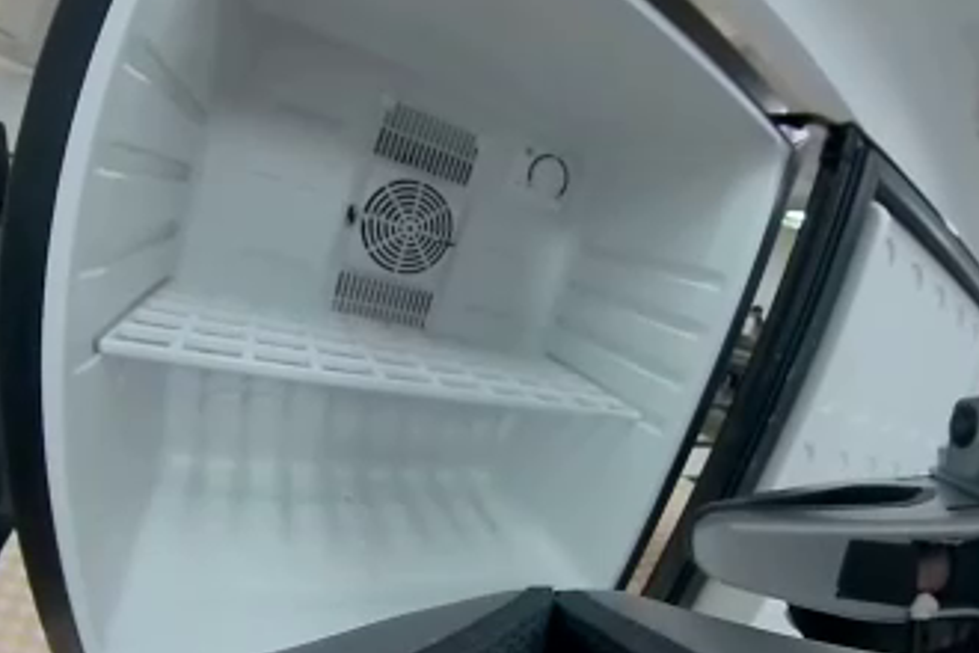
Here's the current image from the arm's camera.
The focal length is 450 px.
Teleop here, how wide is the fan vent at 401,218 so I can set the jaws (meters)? roughly 0.080 meters
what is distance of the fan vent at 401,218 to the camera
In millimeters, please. roughly 361 millimeters
